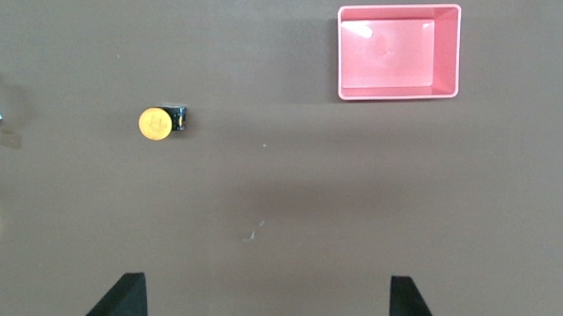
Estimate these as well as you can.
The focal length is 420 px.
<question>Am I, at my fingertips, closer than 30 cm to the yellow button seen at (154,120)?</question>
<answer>No.</answer>
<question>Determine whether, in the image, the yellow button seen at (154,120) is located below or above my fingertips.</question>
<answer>Above.</answer>
